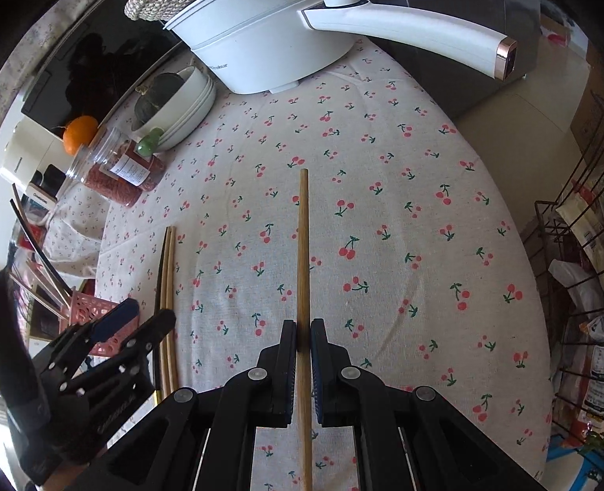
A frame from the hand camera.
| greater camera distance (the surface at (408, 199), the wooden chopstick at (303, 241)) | The surface at (408, 199). |
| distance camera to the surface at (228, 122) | 304mm. |
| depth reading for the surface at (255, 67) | 238mm. |
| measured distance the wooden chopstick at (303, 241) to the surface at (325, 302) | 54mm. |
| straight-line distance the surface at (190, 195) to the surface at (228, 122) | 122mm. |
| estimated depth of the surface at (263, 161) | 246mm. |
